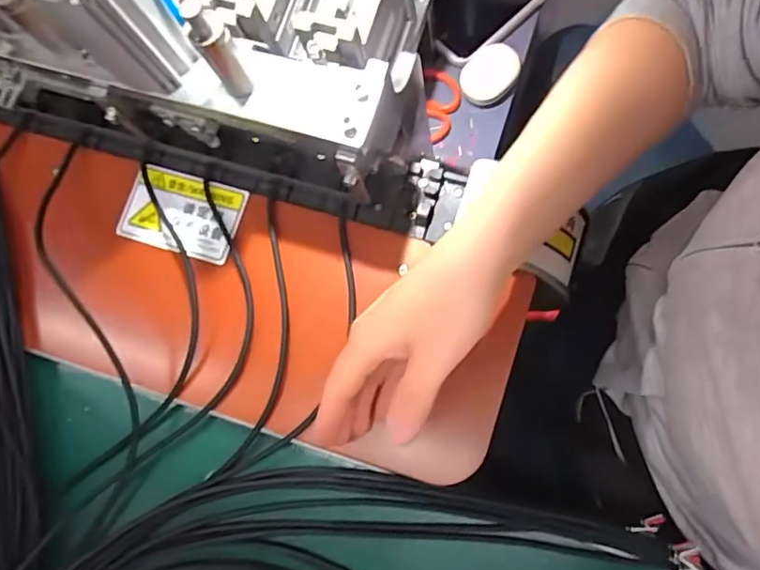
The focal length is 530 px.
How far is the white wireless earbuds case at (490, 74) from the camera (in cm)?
50.0
